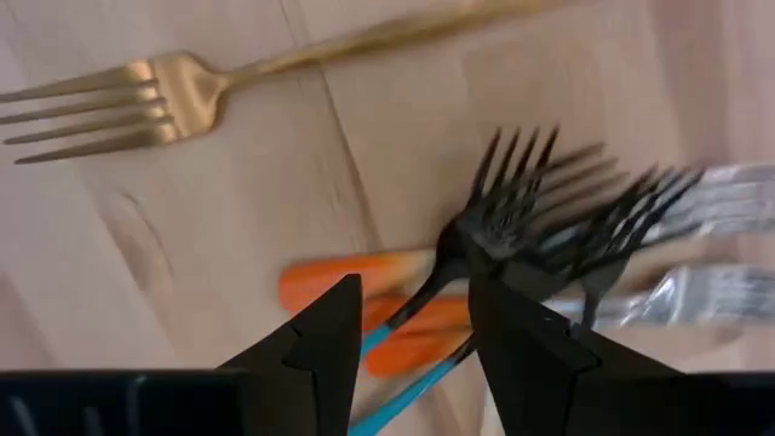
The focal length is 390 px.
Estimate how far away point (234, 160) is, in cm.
13.7
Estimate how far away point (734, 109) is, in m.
0.15
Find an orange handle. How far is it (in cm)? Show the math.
Position in the image: (389, 270)
Edge pixels: (280, 291), (433, 261)
Size in the image = √((433 - 280)² + (291 - 261)²) = 156 px
Real size ≈ 6.0 cm
Depth = focal length · real size / size in the image = 390 · 6.0 / 156 = 15.0 cm
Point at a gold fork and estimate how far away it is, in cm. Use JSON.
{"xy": [167, 90], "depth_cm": 12.8}
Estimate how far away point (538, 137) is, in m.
0.14
